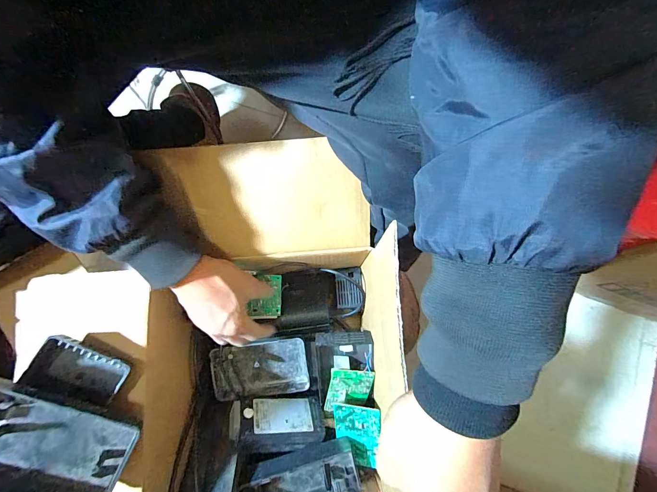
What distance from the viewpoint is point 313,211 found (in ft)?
1.297

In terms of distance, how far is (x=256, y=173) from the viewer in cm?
37.2

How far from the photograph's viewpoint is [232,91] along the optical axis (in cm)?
80.3

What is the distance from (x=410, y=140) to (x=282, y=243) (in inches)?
9.19

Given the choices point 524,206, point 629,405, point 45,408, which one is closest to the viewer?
point 524,206

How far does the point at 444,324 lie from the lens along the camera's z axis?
18.6 centimetres

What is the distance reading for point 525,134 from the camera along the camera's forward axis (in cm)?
14.2

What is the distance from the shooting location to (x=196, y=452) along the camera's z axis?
0.453 m

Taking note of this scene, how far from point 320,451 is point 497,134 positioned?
48.2 centimetres

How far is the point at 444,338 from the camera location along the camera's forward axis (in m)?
0.184

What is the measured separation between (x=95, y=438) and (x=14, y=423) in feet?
0.238

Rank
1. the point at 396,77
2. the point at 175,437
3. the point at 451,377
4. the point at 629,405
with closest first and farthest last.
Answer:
the point at 451,377 < the point at 396,77 < the point at 175,437 < the point at 629,405

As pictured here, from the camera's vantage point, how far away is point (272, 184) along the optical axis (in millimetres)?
379

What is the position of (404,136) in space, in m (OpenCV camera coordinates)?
(0.052, -0.075, 0.222)

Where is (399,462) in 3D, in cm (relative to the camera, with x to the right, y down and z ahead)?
(4.3, 13.3, 20.4)

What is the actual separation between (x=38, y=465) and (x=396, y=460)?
0.359 metres

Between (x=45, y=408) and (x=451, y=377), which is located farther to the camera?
(x=45, y=408)

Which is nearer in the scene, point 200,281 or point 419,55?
point 419,55

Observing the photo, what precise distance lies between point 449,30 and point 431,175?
0.070 meters

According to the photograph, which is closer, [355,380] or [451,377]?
[451,377]

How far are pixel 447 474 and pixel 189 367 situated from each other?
41.3 cm

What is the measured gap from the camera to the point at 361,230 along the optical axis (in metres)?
0.412

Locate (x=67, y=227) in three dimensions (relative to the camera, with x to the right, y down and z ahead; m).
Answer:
(-0.229, -0.016, 0.284)
